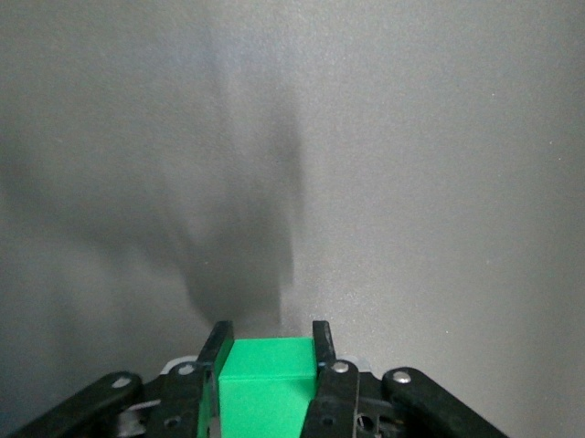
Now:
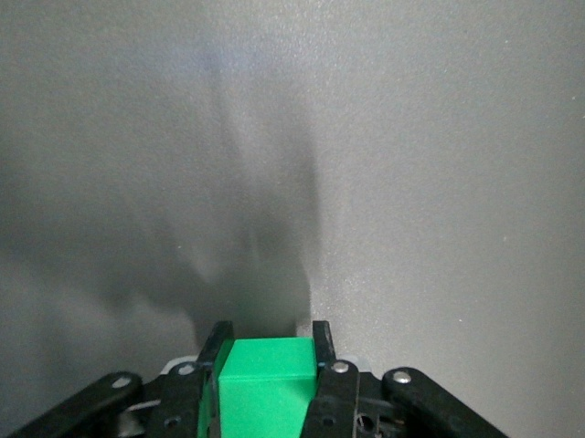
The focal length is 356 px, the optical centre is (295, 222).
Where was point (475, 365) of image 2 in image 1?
[463, 365]
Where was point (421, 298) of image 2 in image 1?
[410, 298]
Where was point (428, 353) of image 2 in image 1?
[416, 352]
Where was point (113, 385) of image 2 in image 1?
on the gripper
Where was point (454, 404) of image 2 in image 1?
on the gripper
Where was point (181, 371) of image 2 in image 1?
on the gripper
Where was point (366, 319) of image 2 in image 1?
[356, 318]
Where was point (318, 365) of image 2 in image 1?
on the gripper
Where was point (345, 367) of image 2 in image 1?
on the gripper
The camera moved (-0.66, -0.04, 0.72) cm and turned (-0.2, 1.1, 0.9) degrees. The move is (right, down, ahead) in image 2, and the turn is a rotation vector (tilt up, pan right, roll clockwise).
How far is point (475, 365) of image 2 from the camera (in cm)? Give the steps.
Match in image 1: (463, 365)
Lens distortion: small
Corrected for the turn = (463, 365) rotated by (0.2, -1.1, -0.9) degrees = (457, 360)
Shift in x = 457 - 475 = -18 px
Pixels from centre = 457 - 295 = 162 px
Depth = (focal length * move right - pixels from centre * move ahead) / shift = (356 * (-0.66) - 162 * 0.72) / (-18) = (-234.96 - 116.64) / (-18) = -351.6 / (-18) = 19.5 cm
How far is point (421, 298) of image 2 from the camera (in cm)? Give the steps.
Match in image 1: (410, 298)
Lens distortion: small
Corrected for the turn = (410, 298) rotated by (0.2, -1.1, -0.9) degrees = (404, 294)
Shift in x = 404 - 421 = -17 px
Pixels from centre = 404 - 295 = 109 px
Depth = (focal length * move right - pixels from centre * move ahead) / shift = (356 * (-0.66) - 109 * 0.72) / (-17) = (-234.96 - 78.48) / (-17) = -313.44 / (-17) = 18.4 cm
